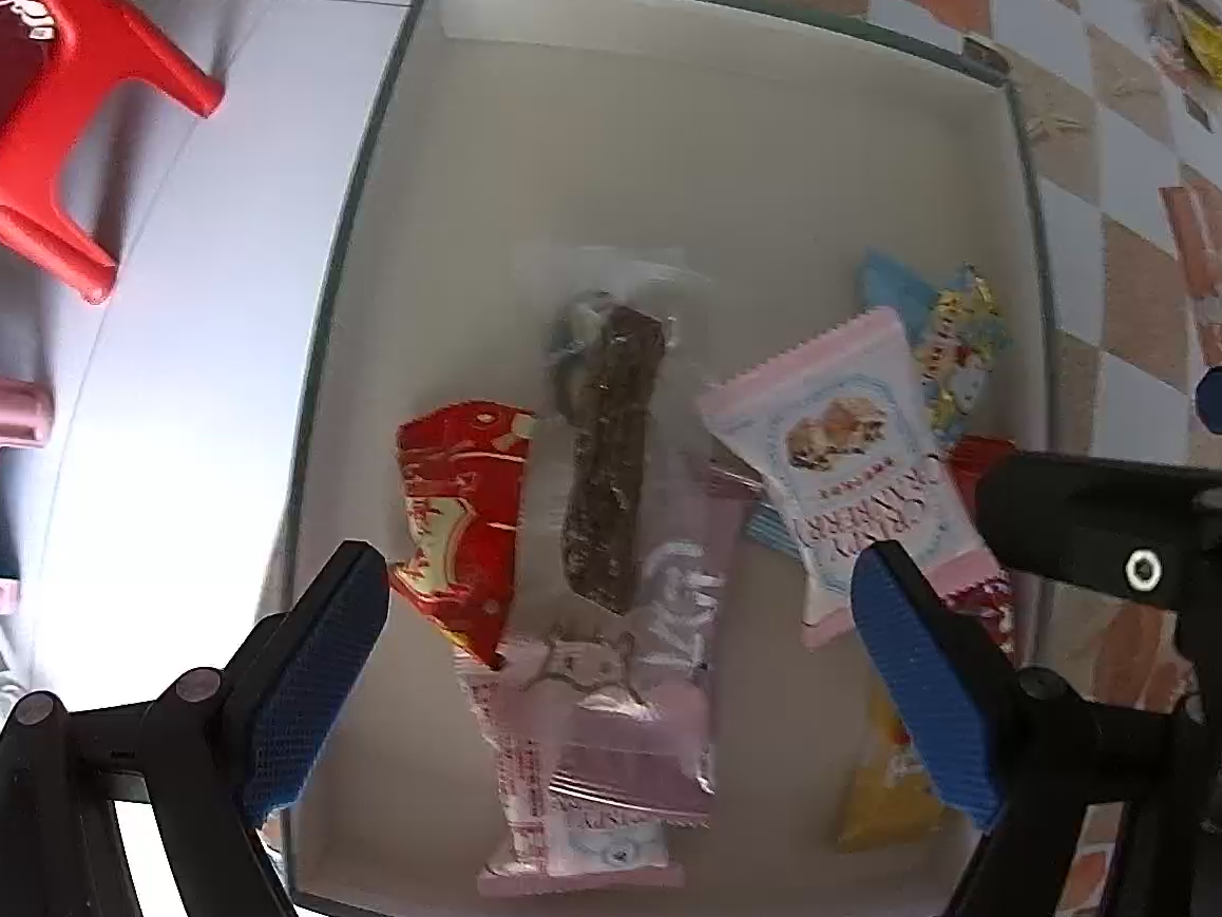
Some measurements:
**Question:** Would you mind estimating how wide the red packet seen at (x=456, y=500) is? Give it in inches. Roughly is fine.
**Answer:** about 1 inch

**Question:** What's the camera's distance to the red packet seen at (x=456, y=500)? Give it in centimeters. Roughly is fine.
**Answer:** about 14 centimeters

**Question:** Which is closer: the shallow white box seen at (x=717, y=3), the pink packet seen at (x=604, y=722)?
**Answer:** the pink packet

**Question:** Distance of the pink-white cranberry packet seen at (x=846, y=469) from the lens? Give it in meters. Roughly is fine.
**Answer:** about 0.15 meters

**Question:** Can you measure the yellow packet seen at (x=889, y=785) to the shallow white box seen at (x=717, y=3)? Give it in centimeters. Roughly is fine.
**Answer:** about 24 centimeters

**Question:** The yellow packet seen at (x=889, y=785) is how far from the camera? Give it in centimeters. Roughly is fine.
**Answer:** about 15 centimeters

